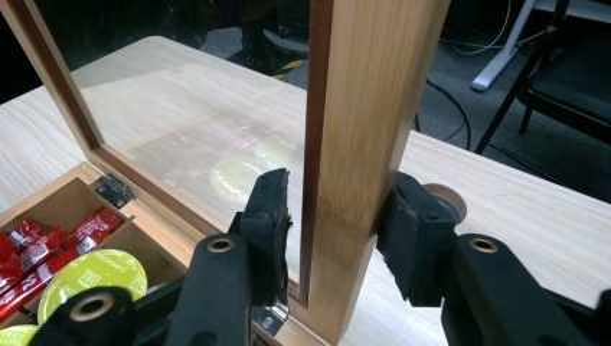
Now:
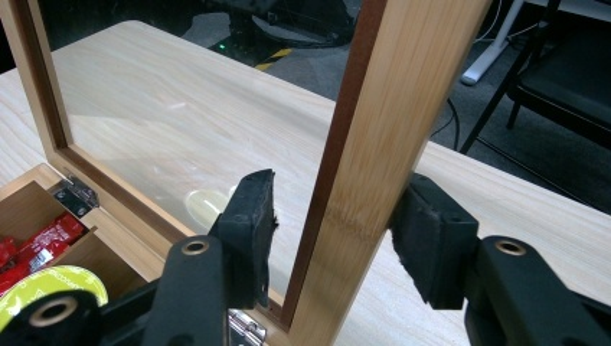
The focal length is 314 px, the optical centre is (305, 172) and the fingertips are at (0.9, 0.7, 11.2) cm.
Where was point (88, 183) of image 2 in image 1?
[122, 179]
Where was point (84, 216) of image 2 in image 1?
[122, 207]
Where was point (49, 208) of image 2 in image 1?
[90, 202]
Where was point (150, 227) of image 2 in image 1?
[180, 217]
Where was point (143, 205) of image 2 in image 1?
[171, 198]
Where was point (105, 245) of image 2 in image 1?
[143, 232]
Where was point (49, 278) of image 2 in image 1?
[96, 260]
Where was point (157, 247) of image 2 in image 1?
[189, 233]
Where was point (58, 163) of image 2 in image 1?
[95, 162]
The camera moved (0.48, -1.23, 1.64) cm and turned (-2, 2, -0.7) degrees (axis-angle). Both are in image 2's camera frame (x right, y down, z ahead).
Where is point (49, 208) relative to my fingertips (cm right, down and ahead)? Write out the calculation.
In image 1: (90, 202)
Lens distortion: small
Without the rotation = (90, 202) rotated by (2, -2, 0.7) degrees = (74, 189)
Disparity in x = 74 - 49 = 25 px
Pixels from centre = 74 - 305 = -231 px
Depth = (focal length * move right - pixels from centre * move ahead) / disparity = (314 * 0.48 - (-231) * 1.64) / 25 = (150.72 - (-378.84)) / 25 = 529.56 / 25 = 21.2 cm
Right of the camera = (x - centre x) * depth / focal length = (49 - 305) * 21.2 / 314 = -17.3 cm
Down from the camera = (y - centre y) * depth / focal length = (208 - 172) * 21.2 / 314 = 2.4 cm
Offset = (right, down, depth) - fingertips = (-17.3, 2.4, 21.2) - (0.9, 0.7, 11.2) = (-18.2, 1.7, 10.0) cm
Between the fingers? no
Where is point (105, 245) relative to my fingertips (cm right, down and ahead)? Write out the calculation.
In image 1: (143, 232)
Lens distortion: small
Without the rotation = (143, 232) rotated by (2, -2, 0.7) degrees = (129, 220)
Disparity in y = 220 - 245 = -25 px
Pixels from centre = 220 - 172 = 48 px
Depth = (focal length * move down - pixels from centre * move ahead) / disparity = (314 * (-1.23) - 48 * 1.64) / (-25) = (-386.22 - 78.72) / (-25) = -464.94 / (-25) = 18.6 cm
Right of the camera = (x - centre x) * depth / focal length = (105 - 305) * 18.6 / 314 = -11.8 cm
Down from the camera = (y - centre y) * depth / focal length = (245 - 172) * 18.6 / 314 = 4.3 cm
Offset = (right, down, depth) - fingertips = (-11.8, 4.3, 18.6) - (0.9, 0.7, 11.2) = (-12.7, 3.6, 7.4) cm
Between the fingers? no
